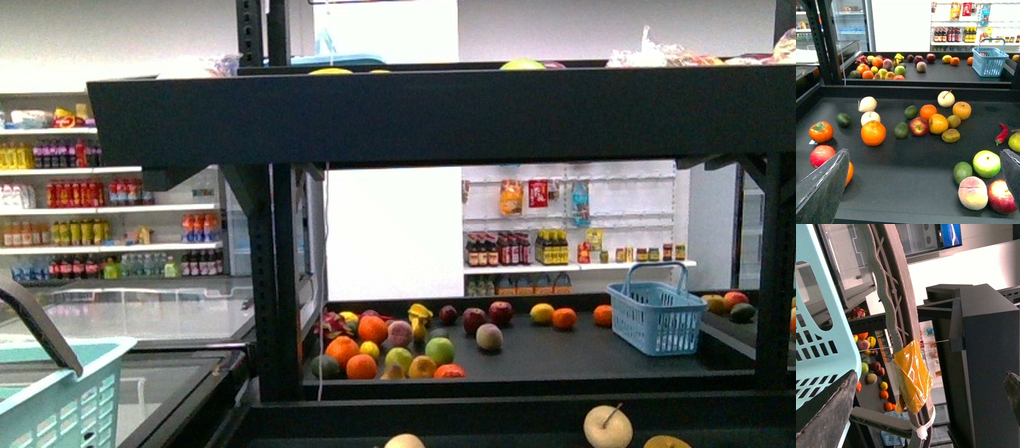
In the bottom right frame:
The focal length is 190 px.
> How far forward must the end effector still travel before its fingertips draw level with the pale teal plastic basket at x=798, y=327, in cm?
Along where the gripper points, the separation between its tips and the pale teal plastic basket at x=798, y=327 is 18 centimeters.
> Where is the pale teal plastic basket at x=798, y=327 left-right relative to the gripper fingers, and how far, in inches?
Laterally, the pale teal plastic basket at x=798, y=327 lies away from the gripper tips by 7 inches to the left.
